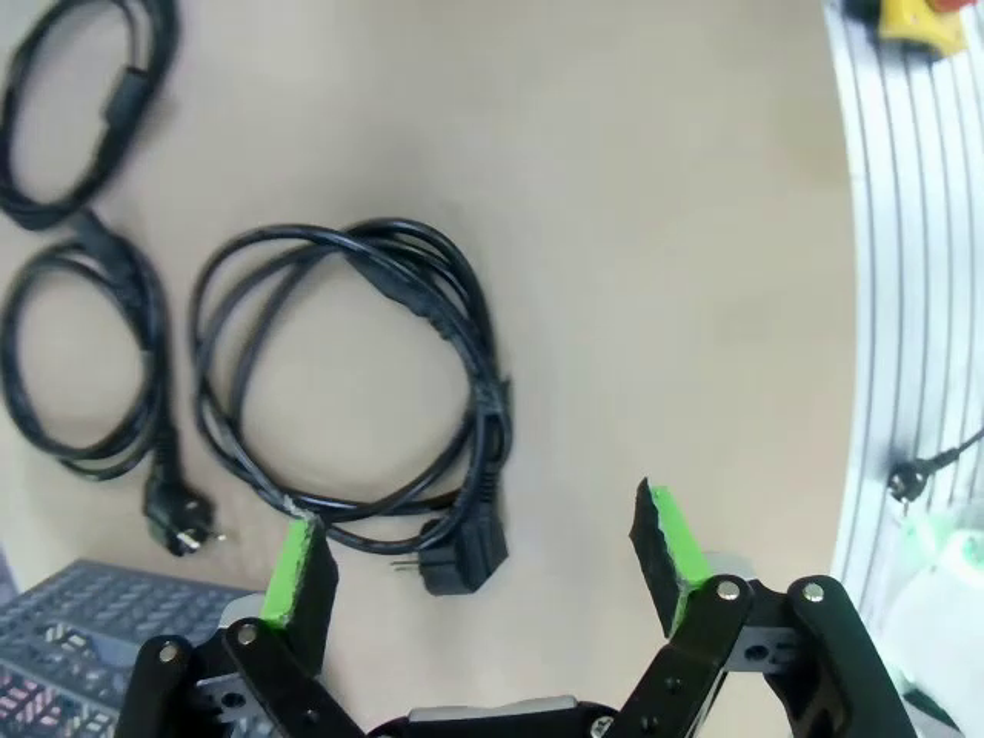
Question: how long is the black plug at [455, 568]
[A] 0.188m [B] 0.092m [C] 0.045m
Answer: [C] 0.045m

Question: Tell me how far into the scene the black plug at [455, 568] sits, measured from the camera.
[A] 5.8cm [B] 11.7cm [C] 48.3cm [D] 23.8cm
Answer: [D] 23.8cm

